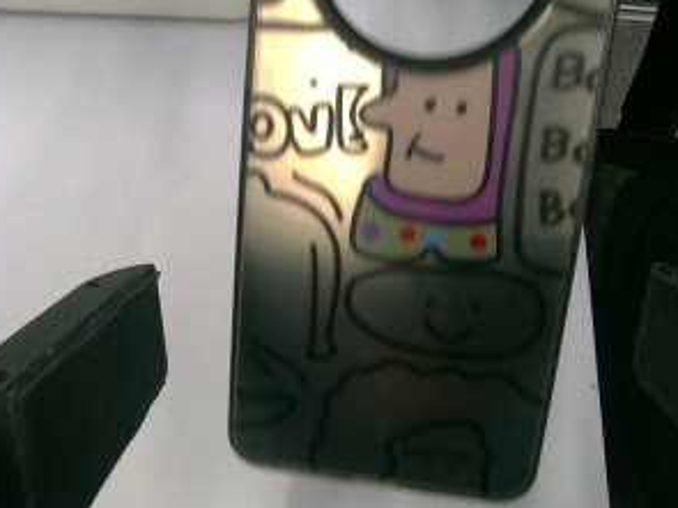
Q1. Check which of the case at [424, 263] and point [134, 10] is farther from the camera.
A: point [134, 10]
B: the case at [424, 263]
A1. A

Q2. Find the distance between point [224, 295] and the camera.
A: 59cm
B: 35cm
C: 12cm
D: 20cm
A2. D

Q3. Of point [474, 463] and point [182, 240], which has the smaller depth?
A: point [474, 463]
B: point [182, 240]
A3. A

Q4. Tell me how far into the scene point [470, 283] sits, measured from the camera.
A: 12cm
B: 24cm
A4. A

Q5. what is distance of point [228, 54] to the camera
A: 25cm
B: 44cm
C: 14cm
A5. A

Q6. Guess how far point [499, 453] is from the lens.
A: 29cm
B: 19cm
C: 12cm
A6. C

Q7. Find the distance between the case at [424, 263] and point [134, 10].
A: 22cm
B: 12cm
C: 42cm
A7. A

